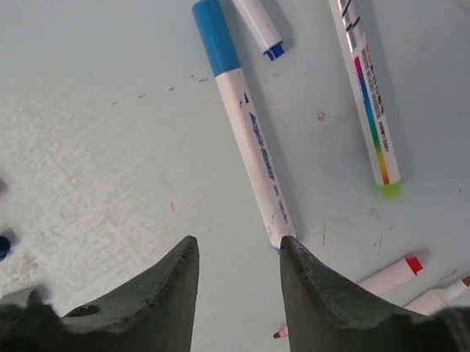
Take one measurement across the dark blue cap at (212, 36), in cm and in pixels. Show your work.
Physical span: about 1.2 cm
Endpoints: (202, 40), (229, 31)
Span in pixels = sqrt((229 - 202)^2 + (40 - 31)^2) = 28 px
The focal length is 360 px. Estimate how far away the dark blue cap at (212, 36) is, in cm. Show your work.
Depth = focal length * physical span / span in pixels = 360 * 1.2 / 28 = 15.4 cm
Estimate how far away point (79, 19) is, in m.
0.166
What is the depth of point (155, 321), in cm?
7.8
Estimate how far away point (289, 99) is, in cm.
16.5
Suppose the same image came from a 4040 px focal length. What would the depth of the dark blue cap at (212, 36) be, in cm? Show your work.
Depth = focal length * physical span / span in pixels = 4040 * 1.2 / 28 = 173.1 cm
